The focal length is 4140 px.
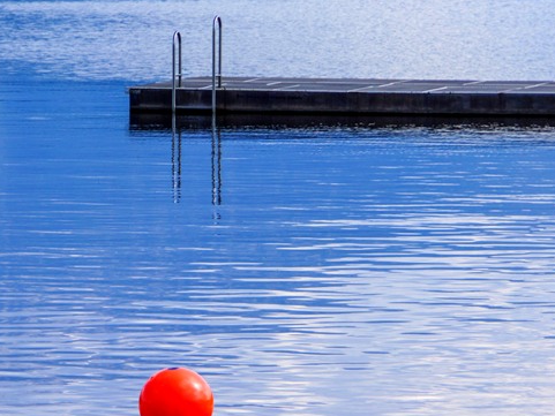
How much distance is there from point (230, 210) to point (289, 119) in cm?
1848

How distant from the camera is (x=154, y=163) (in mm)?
40027

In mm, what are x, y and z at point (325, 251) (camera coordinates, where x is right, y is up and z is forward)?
(319, -289, 27267)

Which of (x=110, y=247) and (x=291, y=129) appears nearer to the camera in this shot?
(x=110, y=247)

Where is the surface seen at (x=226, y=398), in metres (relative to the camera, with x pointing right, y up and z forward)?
(-0.22, -0.83, 17.95)

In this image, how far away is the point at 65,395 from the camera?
59.1 feet

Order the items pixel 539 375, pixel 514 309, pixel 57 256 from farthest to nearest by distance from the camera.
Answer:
pixel 57 256 → pixel 514 309 → pixel 539 375

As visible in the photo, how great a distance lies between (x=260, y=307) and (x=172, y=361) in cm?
324

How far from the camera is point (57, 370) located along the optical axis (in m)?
19.2

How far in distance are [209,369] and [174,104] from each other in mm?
32687

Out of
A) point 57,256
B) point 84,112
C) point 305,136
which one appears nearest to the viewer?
point 57,256

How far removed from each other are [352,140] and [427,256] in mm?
18501

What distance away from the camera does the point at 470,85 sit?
177 ft

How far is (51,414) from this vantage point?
56.7 ft

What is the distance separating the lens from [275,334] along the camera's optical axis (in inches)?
830

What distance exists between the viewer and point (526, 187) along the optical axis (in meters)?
35.9

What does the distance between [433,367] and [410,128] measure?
95.3 ft

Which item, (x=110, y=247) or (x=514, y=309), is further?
(x=110, y=247)

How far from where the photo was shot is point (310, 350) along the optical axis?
65.9ft

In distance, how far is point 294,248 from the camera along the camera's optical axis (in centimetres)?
2766

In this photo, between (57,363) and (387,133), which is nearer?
(57,363)

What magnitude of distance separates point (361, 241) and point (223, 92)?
2350 centimetres

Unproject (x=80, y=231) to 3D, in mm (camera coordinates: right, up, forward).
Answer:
(-1417, -166, 29712)
